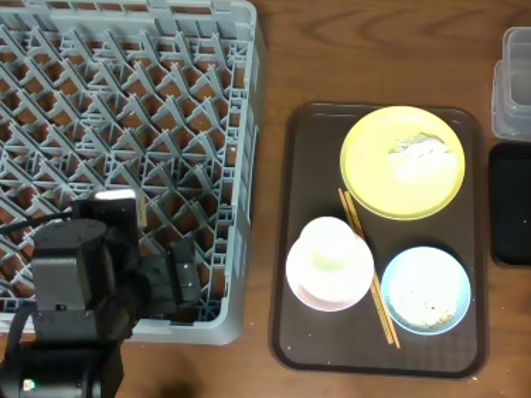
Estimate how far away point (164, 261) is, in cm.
62.8
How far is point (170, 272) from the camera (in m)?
0.632
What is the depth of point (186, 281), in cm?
65.7
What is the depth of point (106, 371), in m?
0.497
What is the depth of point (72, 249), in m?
0.503
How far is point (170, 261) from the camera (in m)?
0.634
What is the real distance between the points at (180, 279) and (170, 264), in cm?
3.0
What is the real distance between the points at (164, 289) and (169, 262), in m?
0.030
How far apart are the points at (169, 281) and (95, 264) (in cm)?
11.9
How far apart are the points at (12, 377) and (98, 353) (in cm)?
6.2
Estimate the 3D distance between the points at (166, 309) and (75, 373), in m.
0.174
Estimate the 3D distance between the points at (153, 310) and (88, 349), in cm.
15.2
